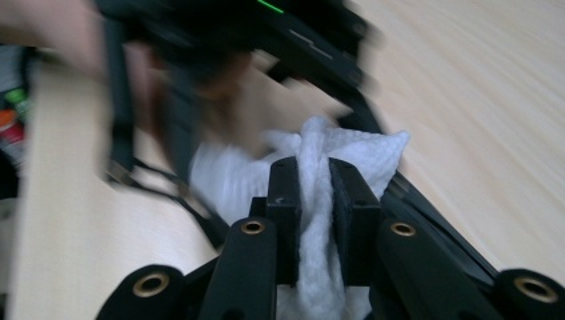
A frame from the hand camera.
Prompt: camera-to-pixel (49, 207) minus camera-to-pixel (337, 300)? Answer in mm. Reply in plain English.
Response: Approximately 88mm.

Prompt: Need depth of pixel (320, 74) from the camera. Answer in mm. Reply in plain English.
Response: Maybe 128mm.

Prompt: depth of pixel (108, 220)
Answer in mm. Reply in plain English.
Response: I'd say 159mm.

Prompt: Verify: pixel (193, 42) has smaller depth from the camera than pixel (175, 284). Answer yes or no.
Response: no

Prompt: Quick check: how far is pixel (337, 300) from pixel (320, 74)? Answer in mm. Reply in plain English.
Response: About 91mm, straight-line.

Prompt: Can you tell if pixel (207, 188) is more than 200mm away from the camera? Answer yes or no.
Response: no

